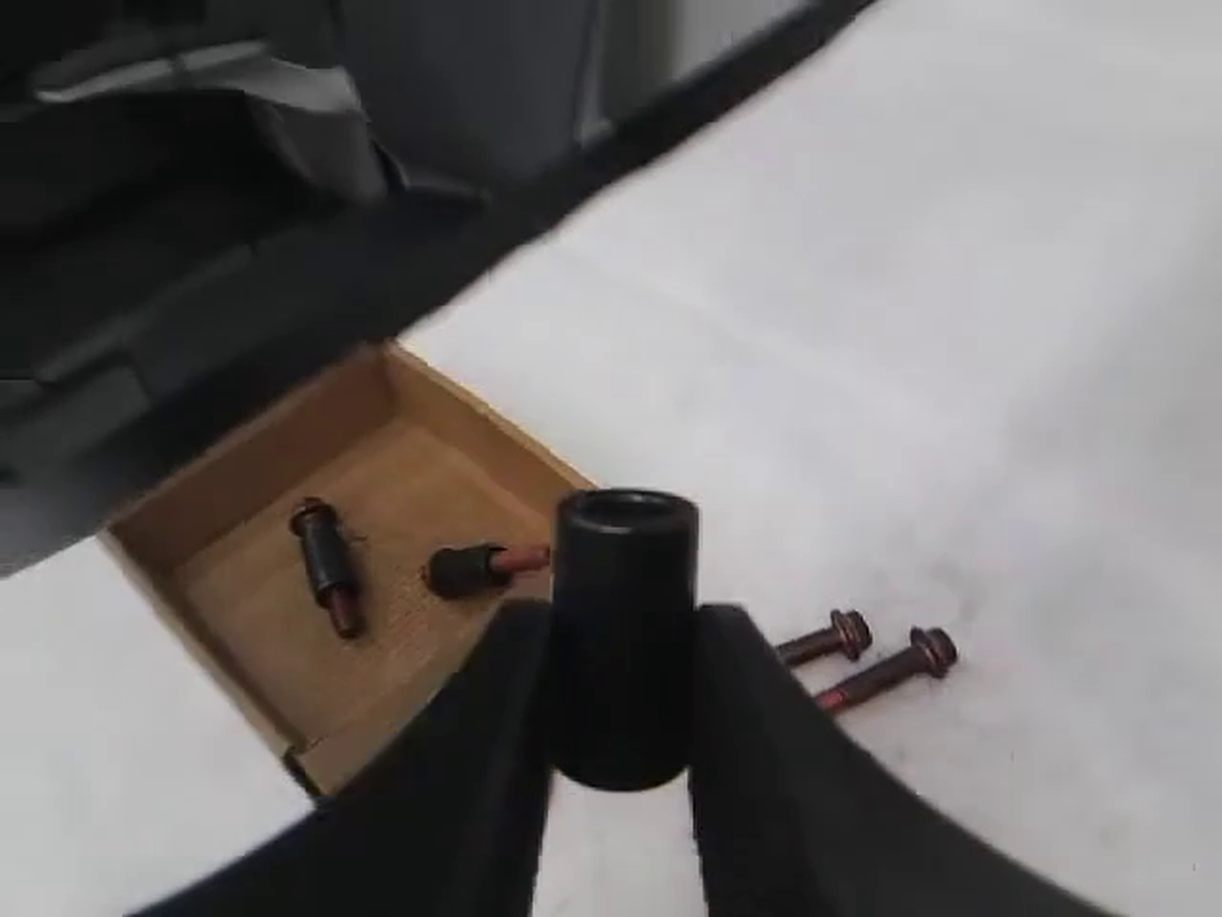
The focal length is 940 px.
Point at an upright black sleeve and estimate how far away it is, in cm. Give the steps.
Location: (625, 562)
Opposite edges: (611, 790), (629, 489)
Size in pixels = sqrt((629 - 611)**2 + (790 - 489)**2) = 302 px
True size ~ 3.6 cm
Depth = focal length * true size / size in pixels = 940 * 3.6 / 302 = 11.2 cm
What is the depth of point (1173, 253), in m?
0.508
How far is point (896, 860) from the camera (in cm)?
6.5
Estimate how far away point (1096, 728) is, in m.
0.341
